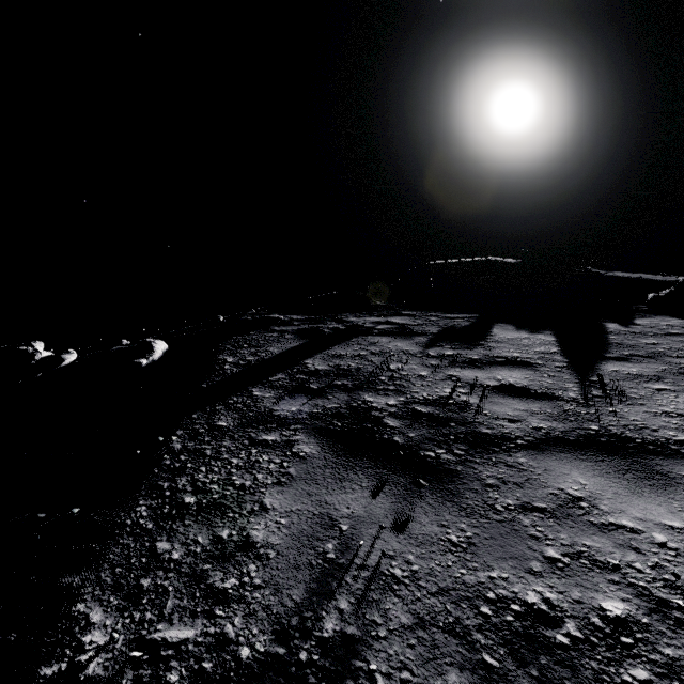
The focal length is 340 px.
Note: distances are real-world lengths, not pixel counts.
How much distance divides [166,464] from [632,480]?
3247mm

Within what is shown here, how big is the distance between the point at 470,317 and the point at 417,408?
5169 millimetres

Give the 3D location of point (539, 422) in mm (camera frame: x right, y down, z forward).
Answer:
(1733, 709, 3006)

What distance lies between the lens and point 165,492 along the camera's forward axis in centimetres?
235

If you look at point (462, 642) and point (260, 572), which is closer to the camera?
point (462, 642)

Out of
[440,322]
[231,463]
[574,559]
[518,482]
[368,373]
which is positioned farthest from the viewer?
[440,322]

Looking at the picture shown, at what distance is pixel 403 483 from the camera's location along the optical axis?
7.39 ft

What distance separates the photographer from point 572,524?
5.94 ft

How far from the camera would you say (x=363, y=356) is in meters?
5.25

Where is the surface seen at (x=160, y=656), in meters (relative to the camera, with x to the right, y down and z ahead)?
(-0.71, 1.23, 1.33)

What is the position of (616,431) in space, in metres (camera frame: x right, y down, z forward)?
(2.22, 0.72, 2.77)

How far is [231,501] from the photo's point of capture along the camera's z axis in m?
2.18

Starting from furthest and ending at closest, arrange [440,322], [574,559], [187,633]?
[440,322]
[574,559]
[187,633]

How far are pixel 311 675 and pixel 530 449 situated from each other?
208 centimetres

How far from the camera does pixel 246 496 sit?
2221 mm

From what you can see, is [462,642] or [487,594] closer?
[462,642]

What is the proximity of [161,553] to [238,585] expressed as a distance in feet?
1.76

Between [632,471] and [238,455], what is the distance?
2771mm

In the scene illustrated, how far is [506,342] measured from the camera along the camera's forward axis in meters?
5.68

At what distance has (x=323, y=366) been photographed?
4.89m

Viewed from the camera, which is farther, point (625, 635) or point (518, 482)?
point (518, 482)

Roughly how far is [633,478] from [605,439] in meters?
0.54

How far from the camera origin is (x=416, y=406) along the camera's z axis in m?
3.47
